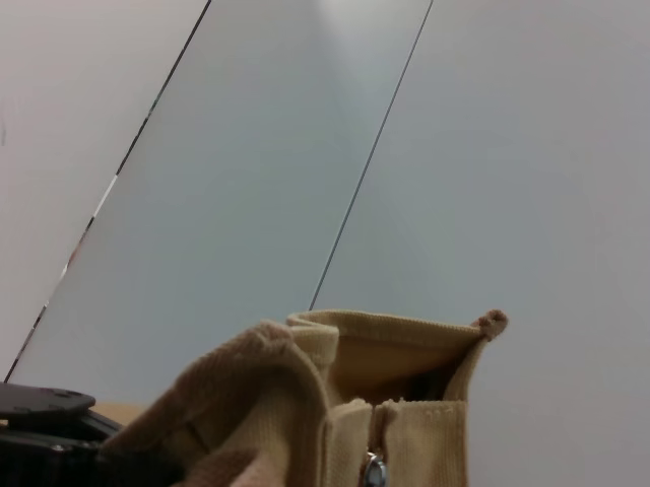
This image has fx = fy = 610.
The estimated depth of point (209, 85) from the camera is 33.7 in.
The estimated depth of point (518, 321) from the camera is 22.1 in.
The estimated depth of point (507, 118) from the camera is 25.8 in.
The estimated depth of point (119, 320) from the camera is 30.0 in.
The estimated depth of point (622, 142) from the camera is 23.4 in.
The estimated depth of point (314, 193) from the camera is 28.0 in.
